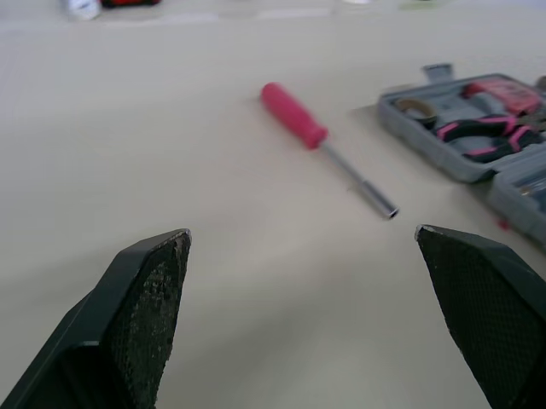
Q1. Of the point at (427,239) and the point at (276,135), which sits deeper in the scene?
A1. point at (276,135)

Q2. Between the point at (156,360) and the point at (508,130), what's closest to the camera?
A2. point at (156,360)

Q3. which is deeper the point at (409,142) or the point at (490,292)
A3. point at (409,142)

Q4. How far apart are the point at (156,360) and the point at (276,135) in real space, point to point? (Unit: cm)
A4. 22.2

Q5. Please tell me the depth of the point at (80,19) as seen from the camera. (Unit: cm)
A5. 43.8

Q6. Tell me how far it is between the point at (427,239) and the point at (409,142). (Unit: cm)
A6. 20.4

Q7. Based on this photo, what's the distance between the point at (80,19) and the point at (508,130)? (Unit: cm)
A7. 51.6

